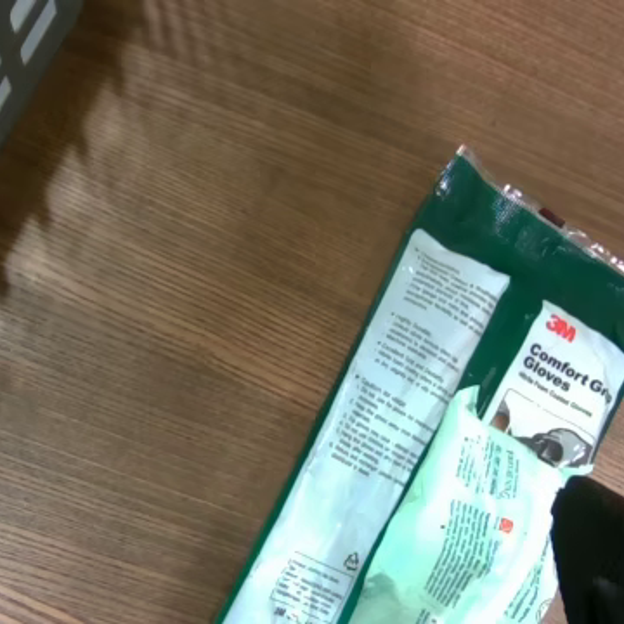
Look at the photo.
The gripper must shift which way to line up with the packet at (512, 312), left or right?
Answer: Right, that's it.
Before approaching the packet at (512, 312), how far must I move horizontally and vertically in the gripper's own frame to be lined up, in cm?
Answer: Shift 12.0 centimetres to the right and 4.5 centimetres down.
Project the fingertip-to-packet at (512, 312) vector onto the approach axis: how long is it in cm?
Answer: 17.1 centimetres more.
